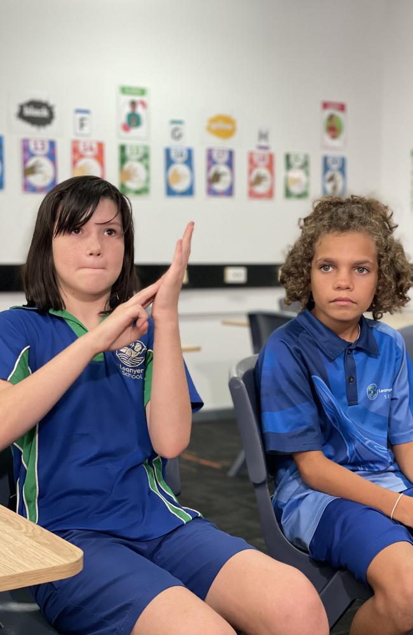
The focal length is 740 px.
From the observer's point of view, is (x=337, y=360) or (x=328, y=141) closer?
(x=337, y=360)

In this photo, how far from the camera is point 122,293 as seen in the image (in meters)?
1.47

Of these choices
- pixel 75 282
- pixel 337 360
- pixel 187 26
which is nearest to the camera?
pixel 75 282

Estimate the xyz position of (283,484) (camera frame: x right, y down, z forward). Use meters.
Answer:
(0.16, 0.35, 1.55)

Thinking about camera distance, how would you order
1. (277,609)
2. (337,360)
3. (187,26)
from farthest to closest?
1. (187,26)
2. (337,360)
3. (277,609)

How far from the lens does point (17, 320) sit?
1305 millimetres

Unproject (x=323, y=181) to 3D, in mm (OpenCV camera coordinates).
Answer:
(832, -972, 5262)

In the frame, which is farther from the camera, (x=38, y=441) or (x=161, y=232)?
(x=161, y=232)

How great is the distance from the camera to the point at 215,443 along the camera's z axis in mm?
4410

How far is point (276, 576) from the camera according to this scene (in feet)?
3.67

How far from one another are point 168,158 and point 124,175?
323 mm

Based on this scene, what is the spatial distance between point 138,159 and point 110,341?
12.0 feet

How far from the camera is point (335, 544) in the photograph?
1.37 m

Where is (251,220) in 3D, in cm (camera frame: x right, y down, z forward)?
(31, -66, 502)

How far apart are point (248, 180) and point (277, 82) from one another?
693 mm

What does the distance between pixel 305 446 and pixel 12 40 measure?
3.55 metres

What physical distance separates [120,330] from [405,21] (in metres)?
4.75

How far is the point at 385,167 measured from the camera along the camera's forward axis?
5414 mm

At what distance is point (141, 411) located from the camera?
1.35 meters

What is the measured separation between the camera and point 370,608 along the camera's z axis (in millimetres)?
1308

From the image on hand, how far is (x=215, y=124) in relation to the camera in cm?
487

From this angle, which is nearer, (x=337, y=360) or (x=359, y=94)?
(x=337, y=360)

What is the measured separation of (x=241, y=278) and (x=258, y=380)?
3413mm
